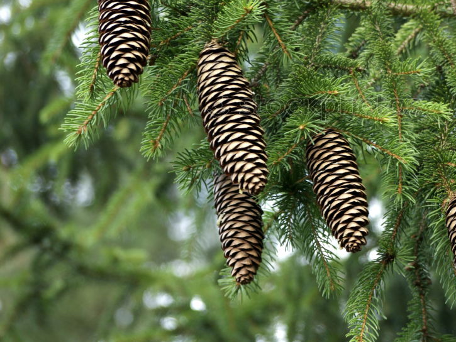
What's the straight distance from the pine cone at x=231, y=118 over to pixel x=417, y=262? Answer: 229 mm
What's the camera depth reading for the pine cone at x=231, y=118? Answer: 669 mm
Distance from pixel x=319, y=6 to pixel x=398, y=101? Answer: 124 mm
